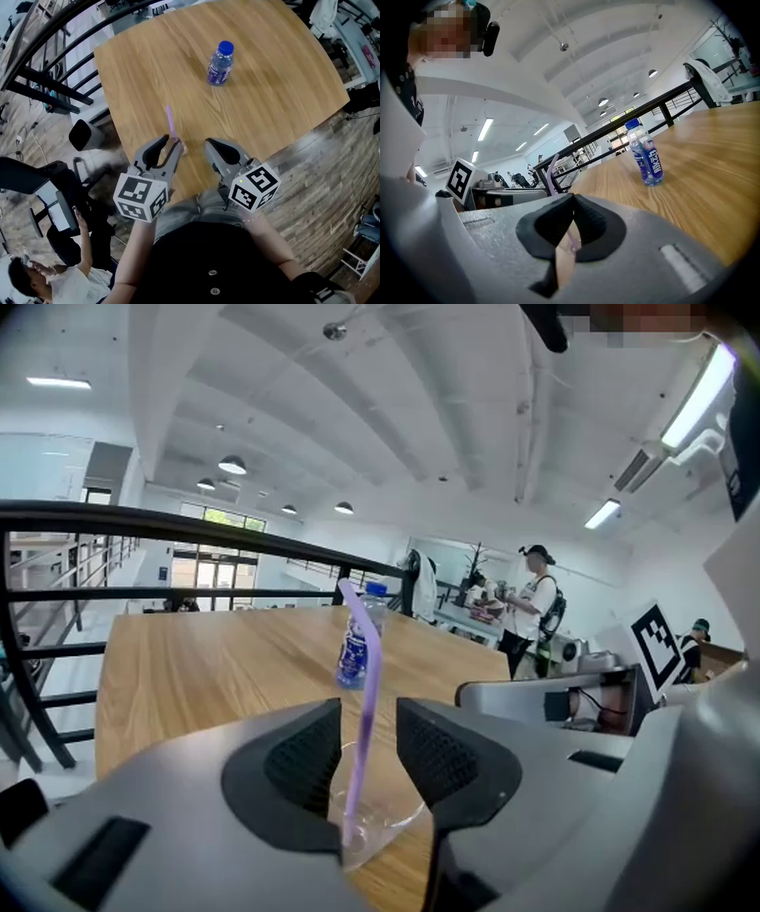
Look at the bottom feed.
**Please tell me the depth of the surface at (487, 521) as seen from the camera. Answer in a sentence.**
The surface at (487, 521) sits about 447 centimetres away.

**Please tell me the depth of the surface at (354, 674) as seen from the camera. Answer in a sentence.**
The surface at (354, 674) sits about 37 centimetres away.

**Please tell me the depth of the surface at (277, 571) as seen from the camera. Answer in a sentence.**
The surface at (277, 571) sits about 656 centimetres away.

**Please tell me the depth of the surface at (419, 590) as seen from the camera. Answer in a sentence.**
The surface at (419, 590) sits about 130 centimetres away.

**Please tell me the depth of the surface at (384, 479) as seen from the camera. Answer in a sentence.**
The surface at (384, 479) sits about 535 centimetres away.

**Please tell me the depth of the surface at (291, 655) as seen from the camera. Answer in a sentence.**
The surface at (291, 655) sits about 44 centimetres away.

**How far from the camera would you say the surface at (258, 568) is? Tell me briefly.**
Roughly 629 centimetres from the viewpoint.

